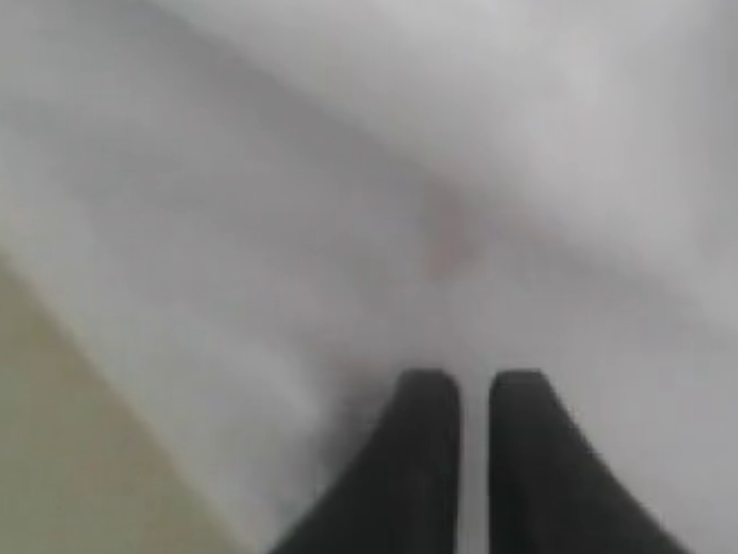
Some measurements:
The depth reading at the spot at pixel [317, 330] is 133 mm.
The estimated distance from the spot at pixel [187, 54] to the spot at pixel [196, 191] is 15 mm.
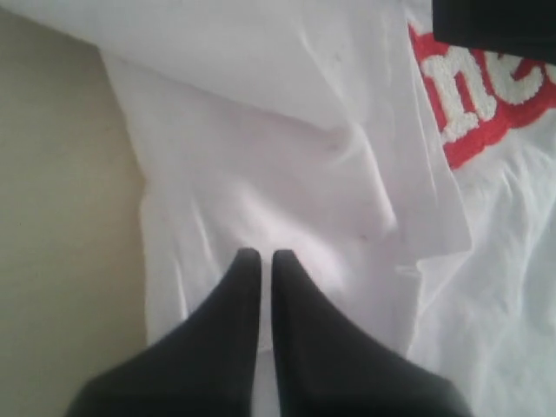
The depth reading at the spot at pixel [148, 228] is 145 mm.
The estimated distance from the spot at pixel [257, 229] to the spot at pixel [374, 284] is 59 mm.
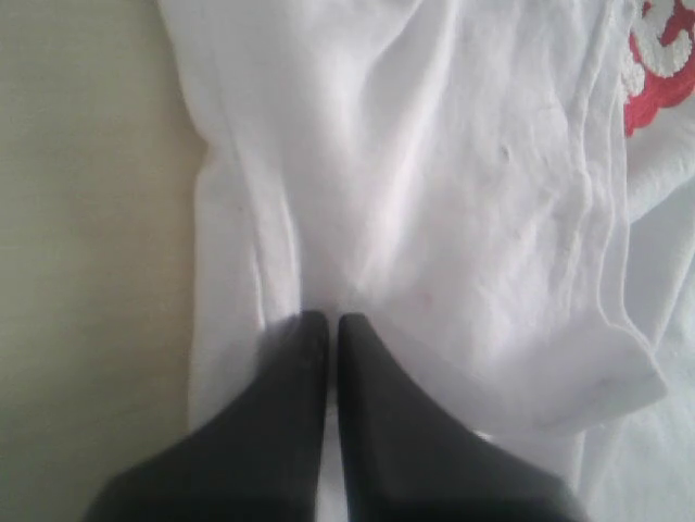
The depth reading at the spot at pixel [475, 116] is 163 mm.
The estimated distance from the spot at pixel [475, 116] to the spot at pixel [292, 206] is 69 mm.
